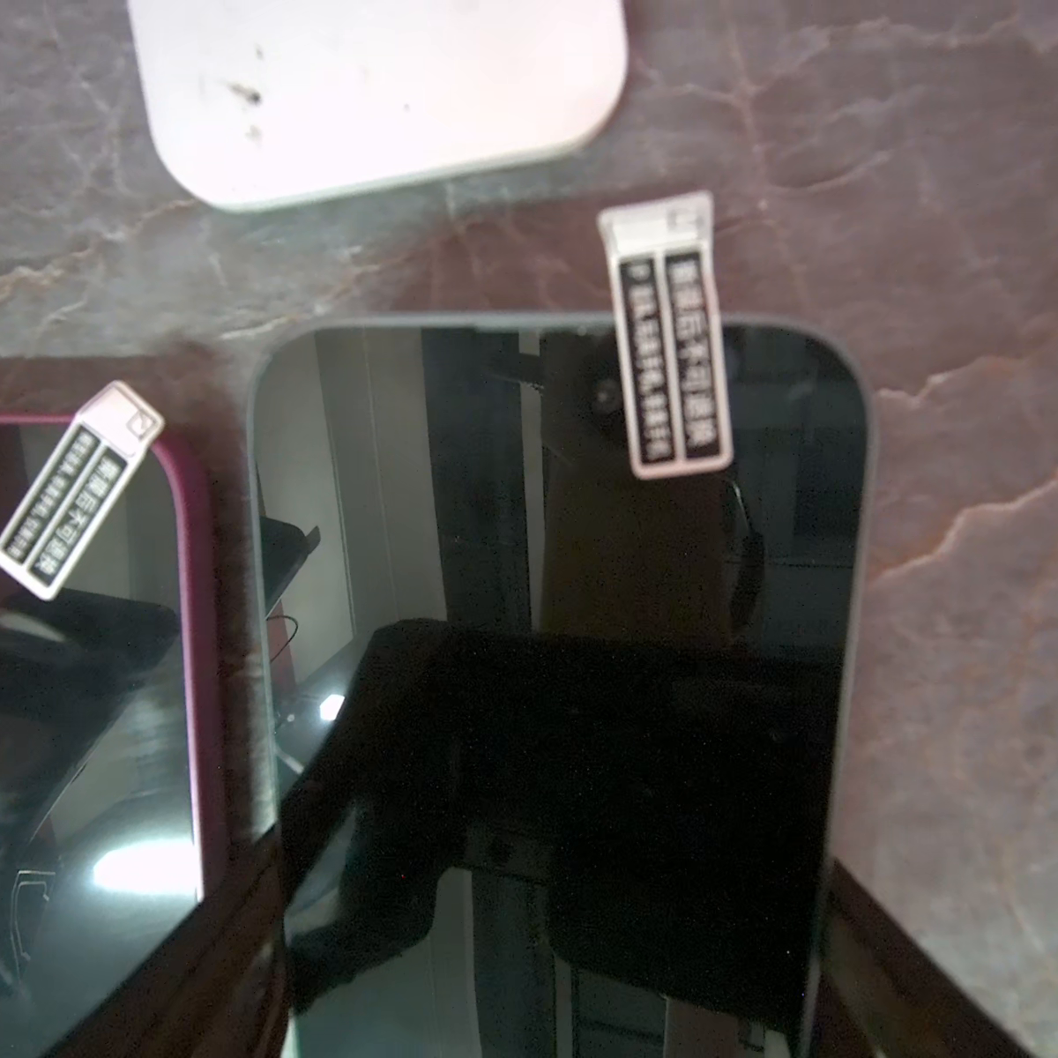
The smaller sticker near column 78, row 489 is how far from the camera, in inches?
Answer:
Relative to the camera, the smaller sticker near column 78, row 489 sits at a depth of 3.3 inches.
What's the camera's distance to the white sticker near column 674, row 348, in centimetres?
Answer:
From where the picture was taken, the white sticker near column 674, row 348 is about 8.0 centimetres away.
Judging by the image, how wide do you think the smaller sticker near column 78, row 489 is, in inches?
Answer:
The width across the smaller sticker near column 78, row 489 works out to 0.4 inches.
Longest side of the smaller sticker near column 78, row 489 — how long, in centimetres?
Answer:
In real life, the smaller sticker near column 78, row 489 is about 3.1 centimetres long.
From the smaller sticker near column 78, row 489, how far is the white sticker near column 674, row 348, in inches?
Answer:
A straight line from the smaller sticker near column 78, row 489 to the white sticker near column 674, row 348 would be 3.3 inches long.
